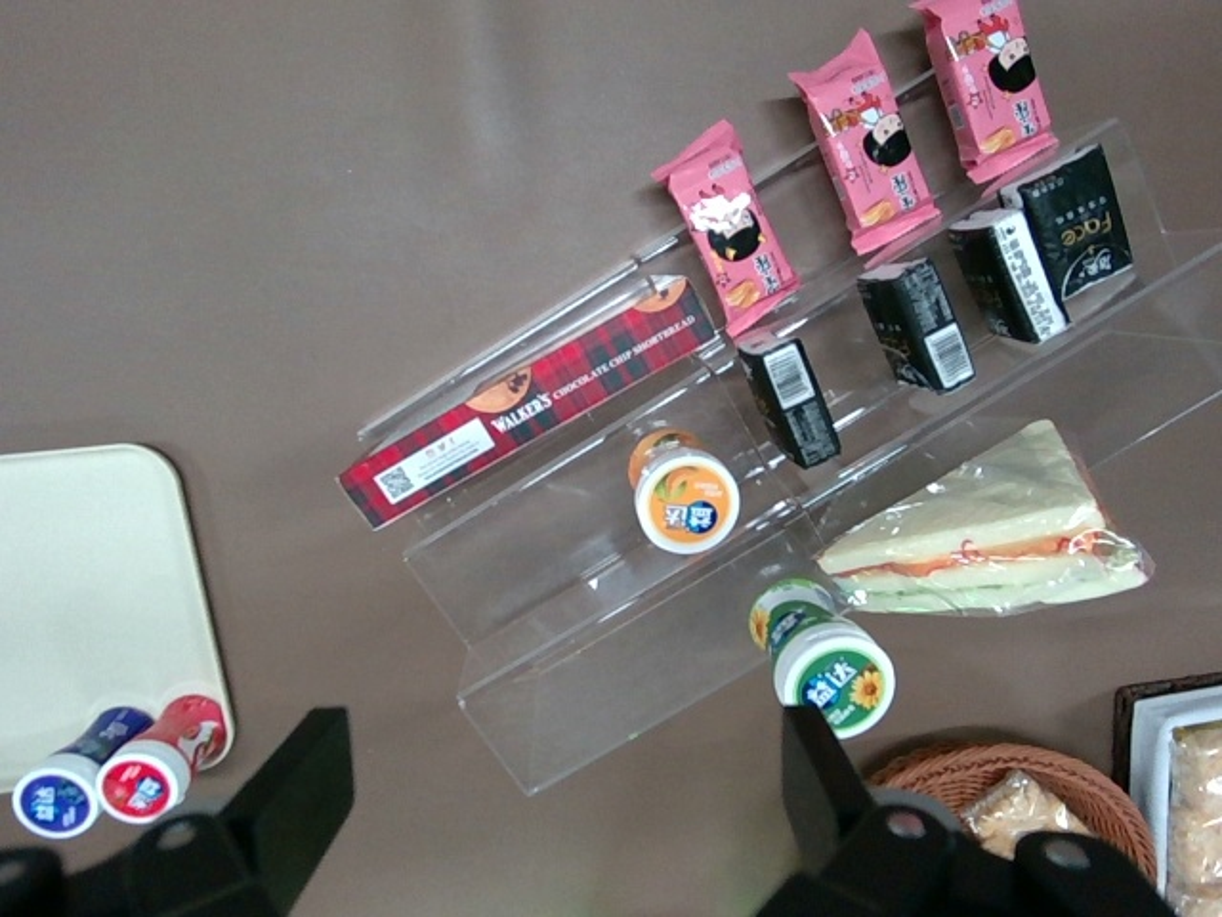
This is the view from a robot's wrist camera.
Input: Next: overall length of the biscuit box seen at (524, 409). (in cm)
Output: 23.5
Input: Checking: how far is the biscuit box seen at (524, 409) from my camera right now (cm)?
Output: 43.4
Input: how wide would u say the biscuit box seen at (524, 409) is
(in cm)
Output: 3.9
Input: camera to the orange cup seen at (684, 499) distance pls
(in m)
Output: 0.389
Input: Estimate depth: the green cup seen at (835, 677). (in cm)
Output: 34.9
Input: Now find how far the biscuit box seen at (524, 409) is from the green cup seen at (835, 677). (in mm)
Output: 224
